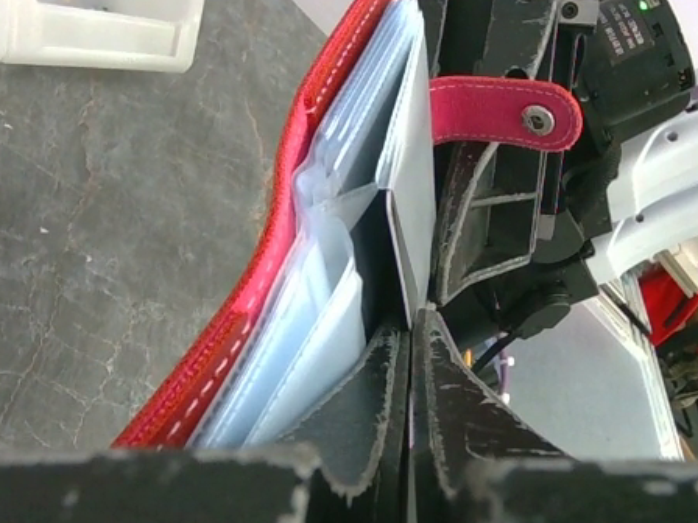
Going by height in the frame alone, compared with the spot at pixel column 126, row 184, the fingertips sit lower.
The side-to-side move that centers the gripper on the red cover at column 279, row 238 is 21 millimetres left.
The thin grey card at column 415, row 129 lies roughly 43 millimetres from the fingertips.
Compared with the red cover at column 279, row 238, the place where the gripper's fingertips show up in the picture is lower.
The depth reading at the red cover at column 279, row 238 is 109 millimetres.
